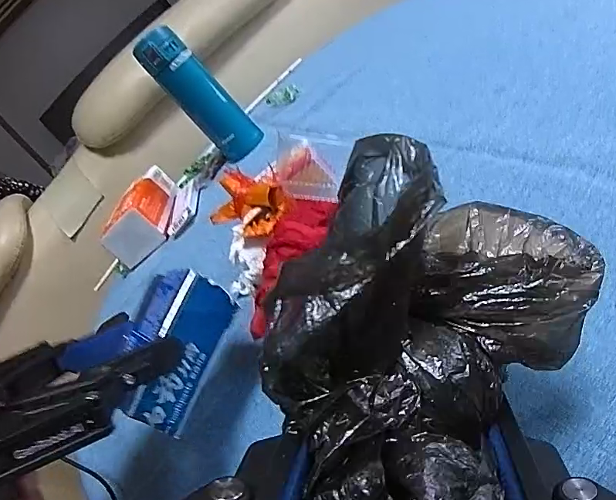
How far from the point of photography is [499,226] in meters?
0.105

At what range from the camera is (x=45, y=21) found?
3.692 metres

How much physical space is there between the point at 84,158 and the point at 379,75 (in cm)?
60.6

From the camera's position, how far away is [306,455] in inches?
3.39

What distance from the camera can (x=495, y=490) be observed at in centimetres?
7.6

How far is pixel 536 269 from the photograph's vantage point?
0.323ft

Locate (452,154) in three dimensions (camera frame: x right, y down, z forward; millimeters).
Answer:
(105, -72, 336)

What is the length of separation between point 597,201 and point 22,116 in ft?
16.080

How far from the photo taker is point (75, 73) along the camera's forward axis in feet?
13.009

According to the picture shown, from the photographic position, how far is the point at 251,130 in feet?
2.128

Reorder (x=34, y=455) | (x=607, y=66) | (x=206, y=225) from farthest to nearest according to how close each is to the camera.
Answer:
(x=206, y=225) → (x=607, y=66) → (x=34, y=455)

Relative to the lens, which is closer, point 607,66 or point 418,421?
point 418,421

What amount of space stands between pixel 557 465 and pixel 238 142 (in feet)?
2.030

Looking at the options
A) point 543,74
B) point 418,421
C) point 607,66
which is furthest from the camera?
point 543,74

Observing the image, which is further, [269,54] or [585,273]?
[269,54]

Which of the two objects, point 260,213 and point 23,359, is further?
point 260,213

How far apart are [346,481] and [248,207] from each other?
0.288m

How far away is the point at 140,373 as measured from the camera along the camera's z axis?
215 mm

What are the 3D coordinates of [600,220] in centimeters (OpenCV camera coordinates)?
(14.9, -1.7, 21.0)

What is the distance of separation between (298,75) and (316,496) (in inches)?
31.21

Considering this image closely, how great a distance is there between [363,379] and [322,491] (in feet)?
0.077

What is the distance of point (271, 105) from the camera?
0.757 m

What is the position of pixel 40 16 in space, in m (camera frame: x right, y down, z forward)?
(-2.687, -2.225, 3.658)
